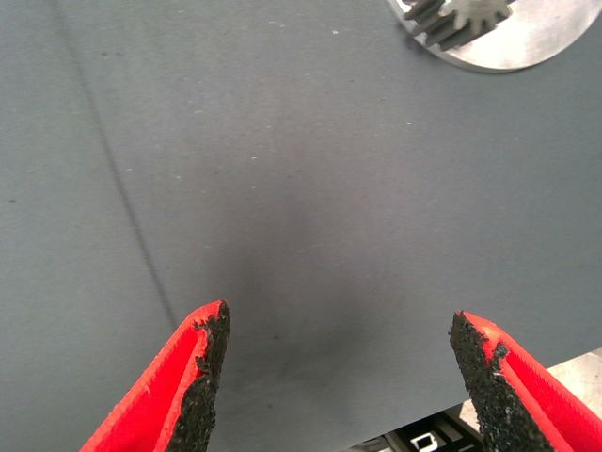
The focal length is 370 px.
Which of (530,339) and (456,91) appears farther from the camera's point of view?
(530,339)

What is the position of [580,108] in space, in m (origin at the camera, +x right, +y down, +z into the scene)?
(0.150, -0.066, 0.198)

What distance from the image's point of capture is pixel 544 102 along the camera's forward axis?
193mm

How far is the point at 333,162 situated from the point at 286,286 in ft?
0.213

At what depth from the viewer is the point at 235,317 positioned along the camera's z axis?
0.586 ft

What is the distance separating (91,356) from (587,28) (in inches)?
11.67

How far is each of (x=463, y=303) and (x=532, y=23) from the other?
14.6 centimetres

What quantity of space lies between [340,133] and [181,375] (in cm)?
13.3

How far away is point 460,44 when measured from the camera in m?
0.165

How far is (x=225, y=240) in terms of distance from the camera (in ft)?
0.563

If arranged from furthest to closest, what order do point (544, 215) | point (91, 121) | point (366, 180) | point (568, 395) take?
point (544, 215) > point (366, 180) > point (91, 121) > point (568, 395)

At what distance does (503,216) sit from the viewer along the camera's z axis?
199mm

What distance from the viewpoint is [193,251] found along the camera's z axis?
6.67 inches

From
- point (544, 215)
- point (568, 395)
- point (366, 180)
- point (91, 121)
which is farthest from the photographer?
point (544, 215)

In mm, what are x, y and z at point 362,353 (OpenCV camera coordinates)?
(30, 66, 195)

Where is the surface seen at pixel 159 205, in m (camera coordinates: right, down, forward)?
(-0.066, -0.011, 0.163)

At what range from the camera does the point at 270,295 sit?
18.0 cm

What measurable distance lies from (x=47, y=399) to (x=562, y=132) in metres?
0.293

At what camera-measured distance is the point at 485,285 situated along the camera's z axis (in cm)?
20.4

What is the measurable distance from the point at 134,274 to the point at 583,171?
0.244 m

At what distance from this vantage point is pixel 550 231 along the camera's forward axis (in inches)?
8.15

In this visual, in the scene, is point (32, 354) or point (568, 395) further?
point (32, 354)

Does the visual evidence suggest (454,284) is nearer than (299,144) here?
No
